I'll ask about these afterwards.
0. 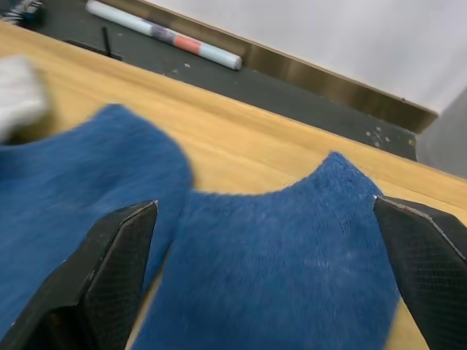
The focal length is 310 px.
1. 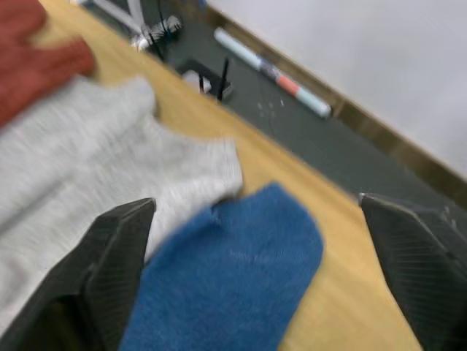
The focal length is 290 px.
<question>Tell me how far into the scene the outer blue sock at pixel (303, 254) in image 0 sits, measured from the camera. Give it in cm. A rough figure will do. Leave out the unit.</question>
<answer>13</answer>
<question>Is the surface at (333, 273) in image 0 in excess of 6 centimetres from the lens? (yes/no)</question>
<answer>Yes</answer>
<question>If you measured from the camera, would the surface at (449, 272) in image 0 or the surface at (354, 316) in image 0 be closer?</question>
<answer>surface at (449, 272) in image 0</answer>
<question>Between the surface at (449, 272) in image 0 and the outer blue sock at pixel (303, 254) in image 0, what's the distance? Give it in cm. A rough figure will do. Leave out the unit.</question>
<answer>6</answer>
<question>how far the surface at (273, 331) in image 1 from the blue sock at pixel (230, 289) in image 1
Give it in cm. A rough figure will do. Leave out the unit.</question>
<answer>3</answer>
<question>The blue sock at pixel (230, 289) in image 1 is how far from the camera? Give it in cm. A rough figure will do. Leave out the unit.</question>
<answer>16</answer>
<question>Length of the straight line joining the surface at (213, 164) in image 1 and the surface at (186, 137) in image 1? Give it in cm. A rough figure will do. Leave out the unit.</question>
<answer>3</answer>
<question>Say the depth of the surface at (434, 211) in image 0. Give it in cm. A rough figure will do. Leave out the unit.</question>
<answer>8</answer>
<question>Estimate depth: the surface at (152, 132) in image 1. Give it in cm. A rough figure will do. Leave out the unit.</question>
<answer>21</answer>
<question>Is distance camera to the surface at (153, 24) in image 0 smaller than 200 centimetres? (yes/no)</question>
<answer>Yes</answer>
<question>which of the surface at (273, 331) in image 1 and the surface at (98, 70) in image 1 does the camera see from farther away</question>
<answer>surface at (98, 70) in image 1</answer>
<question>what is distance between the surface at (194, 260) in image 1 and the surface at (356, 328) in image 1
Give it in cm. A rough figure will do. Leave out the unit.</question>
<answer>10</answer>
